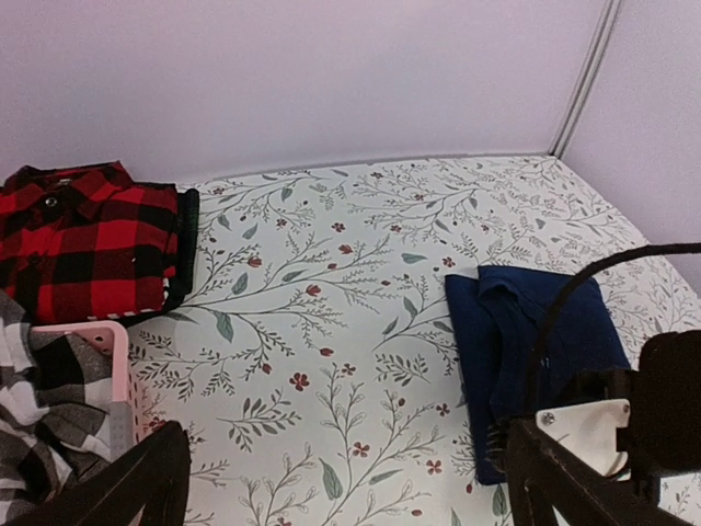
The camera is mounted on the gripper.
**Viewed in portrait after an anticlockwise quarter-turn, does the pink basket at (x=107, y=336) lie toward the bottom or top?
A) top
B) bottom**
B

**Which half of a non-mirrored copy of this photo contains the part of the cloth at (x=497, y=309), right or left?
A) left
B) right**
B

